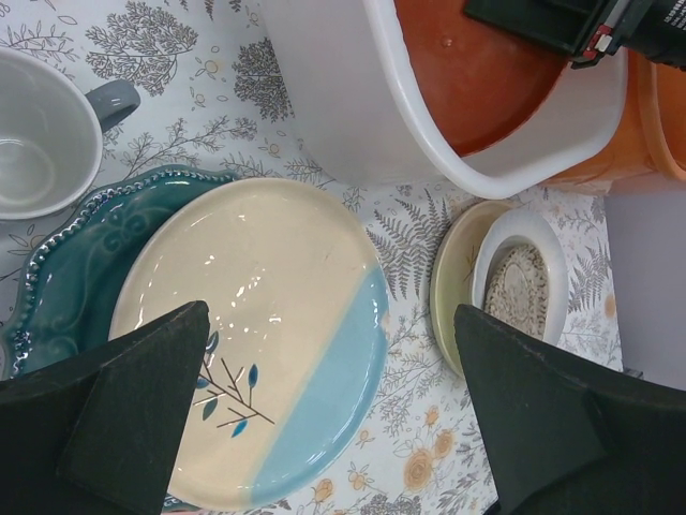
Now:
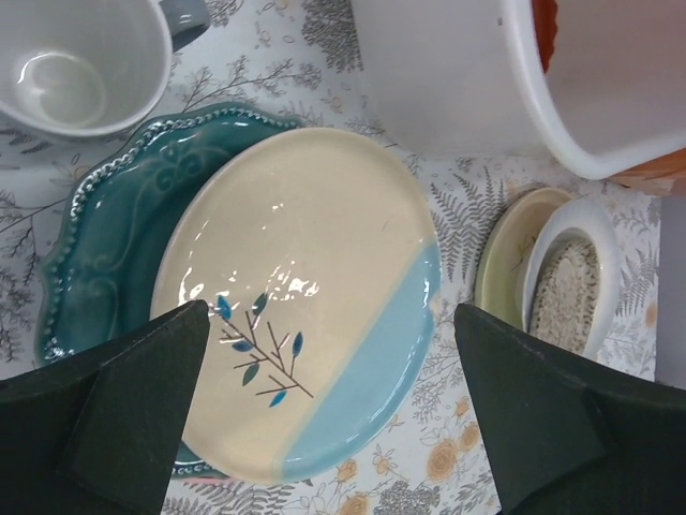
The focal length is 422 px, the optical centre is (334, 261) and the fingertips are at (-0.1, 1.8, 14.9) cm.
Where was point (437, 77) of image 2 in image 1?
[353, 123]
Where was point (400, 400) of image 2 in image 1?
[362, 417]
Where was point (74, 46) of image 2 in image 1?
[19, 132]
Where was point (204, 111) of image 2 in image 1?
[142, 176]
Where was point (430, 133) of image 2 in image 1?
[359, 169]
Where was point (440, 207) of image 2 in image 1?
[385, 231]
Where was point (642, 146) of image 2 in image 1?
[547, 162]
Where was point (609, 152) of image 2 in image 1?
[513, 173]
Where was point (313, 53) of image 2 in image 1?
[247, 107]
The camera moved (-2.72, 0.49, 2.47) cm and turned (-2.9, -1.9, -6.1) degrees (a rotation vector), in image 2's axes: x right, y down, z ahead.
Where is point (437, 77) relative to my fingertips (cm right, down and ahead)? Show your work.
Same point in image 1: (353, 123)
Lens distortion: small
Without the rotation = (353, 123) rotated by (2.9, 1.9, 6.1) degrees = (384, 102)
Disparity in x = 384 - 437 = -53 px
Pixels from centre = 384 - 334 = 50 px
Depth = (focal length * move right - pixels from centre * move ahead) / disparity = (422 * (-2.72) - 50 * 2.47) / (-53) = (-1147.84 - 123.5) / (-53) = -1271.34 / (-53) = 24.0 cm
Right of the camera = (x - centre x) * depth / focal length = (437 - 334) * 24.0 / 422 = 5.9 cm
Down from the camera = (y - centre y) * depth / focal length = (77 - 261) * 24.0 / 422 = -10.5 cm
Offset = (right, down, depth) - fingertips = (5.9, -10.5, 24.0) - (-0.1, 1.8, 14.9) = (6.0, -12.3, 9.1) cm
Would closing now pinch that exact spot? no
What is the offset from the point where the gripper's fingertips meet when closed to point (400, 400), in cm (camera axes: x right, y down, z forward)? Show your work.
Same point in image 1: (362, 417)
Lens distortion: small
Without the rotation = (362, 417) rotated by (2.9, 1.9, 6.1) degrees = (360, 396)
Disparity in x = 360 - 400 = -40 px
Pixels from centre = 360 - 334 = 26 px
Depth = (focal length * move right - pixels from centre * move ahead) / disparity = (422 * (-2.72) - 26 * 2.47) / (-40) = (-1147.84 - 64.22) / (-40) = -1212.06 / (-40) = 30.3 cm
Right of the camera = (x - centre x) * depth / focal length = (400 - 334) * 30.3 / 422 = 4.7 cm
Down from the camera = (y - centre y) * depth / focal length = (400 - 261) * 30.3 / 422 = 10.0 cm
Offset = (right, down, depth) - fingertips = (4.7, 10.0, 30.3) - (-0.1, 1.8, 14.9) = (4.8, 8.2, 15.4) cm
Would closing now pinch that exact spot? no
